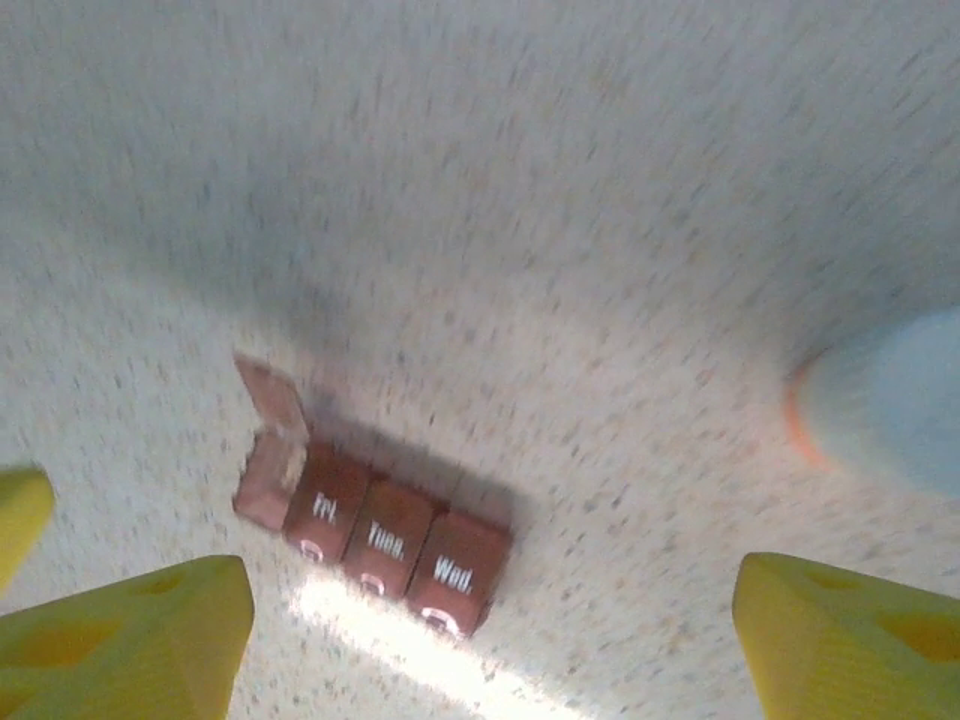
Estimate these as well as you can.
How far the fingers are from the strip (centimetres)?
13.8 cm
